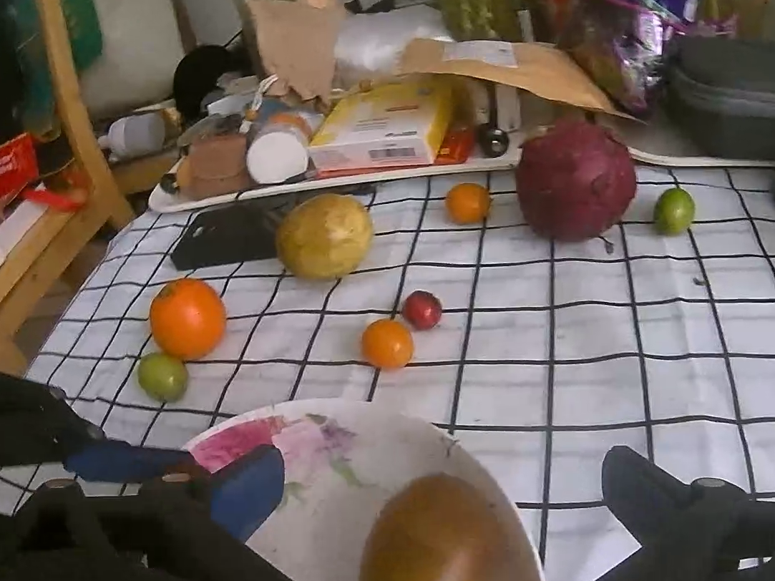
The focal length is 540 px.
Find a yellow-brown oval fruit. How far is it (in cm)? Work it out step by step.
Position in the image: (326, 235)
Edge pixels: (276, 236), (372, 236)
Size in the image = 372 - 276 = 96 px
Physical size ≈ 6.1 cm
Distance from the camera = focal length × physical size / size in the image = 540 × 6.1 / 96 = 34.3 cm
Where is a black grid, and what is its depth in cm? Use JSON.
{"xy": [708, 348], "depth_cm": 25.3}
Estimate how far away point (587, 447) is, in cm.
23.1
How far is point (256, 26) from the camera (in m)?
0.408
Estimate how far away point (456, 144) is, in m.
0.433
